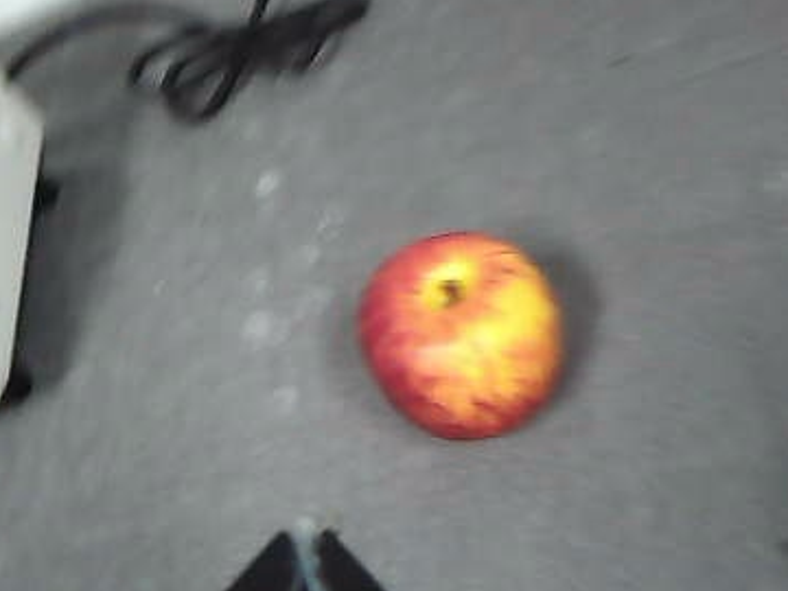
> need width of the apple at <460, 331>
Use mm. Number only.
74
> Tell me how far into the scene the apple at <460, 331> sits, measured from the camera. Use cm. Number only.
35.2
